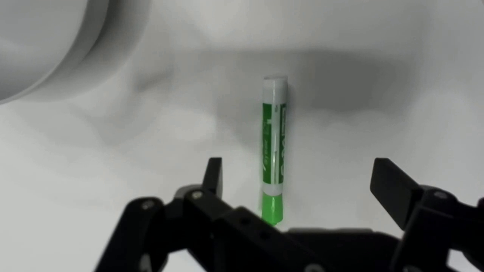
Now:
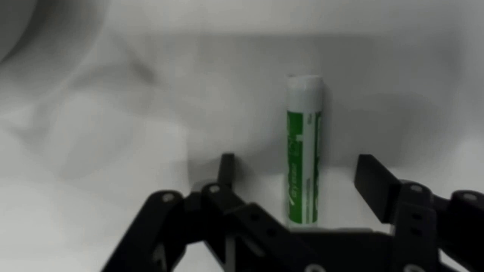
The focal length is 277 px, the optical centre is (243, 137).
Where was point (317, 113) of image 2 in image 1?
[281, 104]
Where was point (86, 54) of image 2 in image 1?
[128, 60]
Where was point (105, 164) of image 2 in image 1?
[135, 136]
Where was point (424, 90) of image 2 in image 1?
[360, 92]
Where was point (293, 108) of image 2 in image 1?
[266, 100]
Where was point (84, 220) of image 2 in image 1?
[118, 176]
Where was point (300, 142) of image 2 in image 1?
[269, 125]
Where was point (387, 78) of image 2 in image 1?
[333, 82]
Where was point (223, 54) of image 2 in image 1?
[219, 62]
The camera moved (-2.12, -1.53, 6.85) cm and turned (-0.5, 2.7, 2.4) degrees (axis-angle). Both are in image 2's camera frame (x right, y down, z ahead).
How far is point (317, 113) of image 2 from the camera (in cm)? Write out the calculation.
Match in image 1: (281, 104)
Lens distortion: small
Corrected for the turn = (281, 104) rotated by (0.5, -2.7, -2.4) degrees = (266, 100)
Shift in x = 266 - 317 = -51 px
Pixels from centre = 266 - 243 = 23 px
Depth = (focal length * move right - pixels from centre * move ahead) / shift = (277 * (-2.12) - 23 * 6.85) / (-51) = (-587.24 - 157.55) / (-51) = -744.79 / (-51) = 14.6 cm
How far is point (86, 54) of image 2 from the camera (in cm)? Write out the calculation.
Match in image 1: (128, 60)
Lens distortion: small
Corrected for the turn = (128, 60) rotated by (0.5, -2.7, -2.4) degrees = (109, 61)
Shift in x = 109 - 86 = 23 px
Pixels from centre = 109 - 243 = -134 px
Depth = (focal length * move right - pixels from centre * move ahead) / shift = (277 * (-2.12) - (-134) * 6.85) / 23 = (-587.24 - (-917.9)) / 23 = 330.66 / 23 = 14.4 cm
